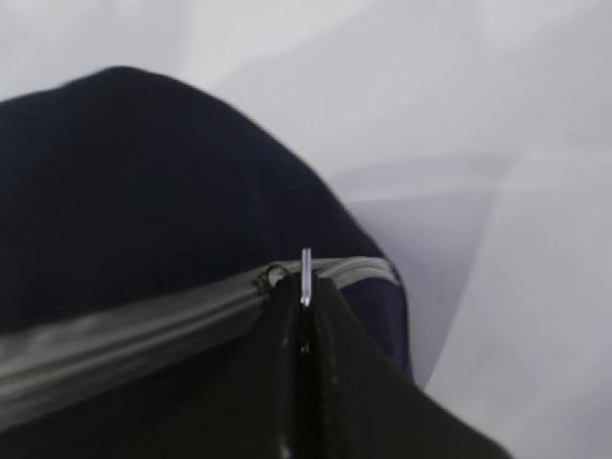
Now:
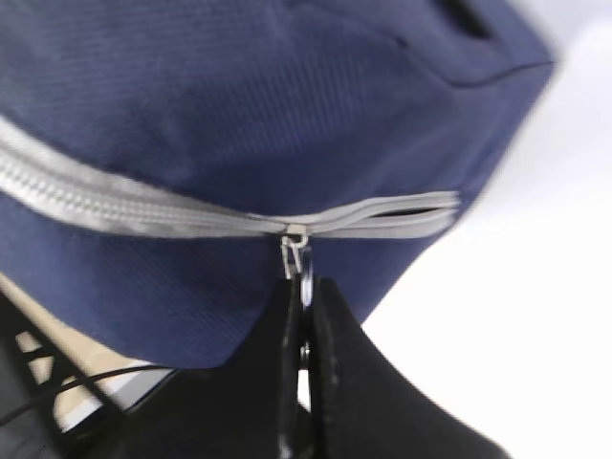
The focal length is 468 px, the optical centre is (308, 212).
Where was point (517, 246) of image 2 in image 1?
out of view
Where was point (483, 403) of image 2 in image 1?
out of view
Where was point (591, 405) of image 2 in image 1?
out of view
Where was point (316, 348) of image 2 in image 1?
on the gripper
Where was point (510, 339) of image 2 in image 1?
out of view
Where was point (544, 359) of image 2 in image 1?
out of view
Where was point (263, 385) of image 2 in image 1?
on the gripper
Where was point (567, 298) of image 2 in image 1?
out of view
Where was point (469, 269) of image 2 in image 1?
out of view
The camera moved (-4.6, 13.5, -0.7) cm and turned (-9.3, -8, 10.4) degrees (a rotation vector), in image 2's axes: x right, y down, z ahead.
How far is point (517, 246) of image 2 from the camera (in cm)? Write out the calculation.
In image 1: out of view, so can't triangulate
Estimated depth ≈ 29.1 cm
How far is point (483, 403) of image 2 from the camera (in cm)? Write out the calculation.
In image 1: out of view, so can't triangulate
Estimated depth ≈ 29.8 cm
